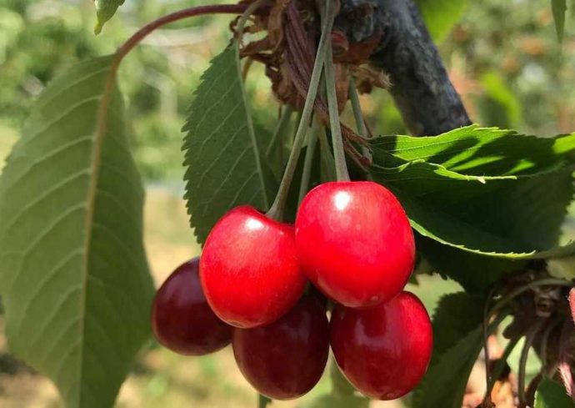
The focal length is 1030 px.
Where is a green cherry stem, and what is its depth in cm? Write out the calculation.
Pixel: (334, 117)
Opposite edges: (327, 45), (342, 180)
Apparent size = sqrt((342 - 327)^2 + (180 - 45)^2) = 136 px
Real size: about 2.8 cm
Distance = focal length * real size / apparent size = 1030 * 2.8 / 136 = 21.2 cm
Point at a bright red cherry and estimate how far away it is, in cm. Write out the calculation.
Pixel: (354, 242)
Opposite edges: (319, 185), (389, 299)
Apparent size = sqrt((389 - 319)^2 + (299 - 185)^2) = 134 px
Real size: about 2.5 cm
Distance = focal length * real size / apparent size = 1030 * 2.5 / 134 = 19.2 cm
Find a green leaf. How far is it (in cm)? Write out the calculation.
Pixel: (222, 148)
Opposite edges: (204, 241), (224, 51)
Apparent size = sqrt((224 - 204)^2 + (241 - 51)^2) = 191 px
Real size: about 4.7 cm
Distance = focal length * real size / apparent size = 1030 * 4.7 / 191 = 25.3 cm
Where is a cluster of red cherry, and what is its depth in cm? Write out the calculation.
Pixel: (295, 319)
Opposite edges: (155, 299), (412, 294)
Apparent size = sqrt((412 - 155)^2 + (299 - 294)^2) = 257 px
Real size: about 5.2 cm
Distance = focal length * real size / apparent size = 1030 * 5.2 / 257 = 20.8 cm
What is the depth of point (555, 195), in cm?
27.5
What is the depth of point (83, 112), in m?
0.306
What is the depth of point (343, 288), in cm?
19.8
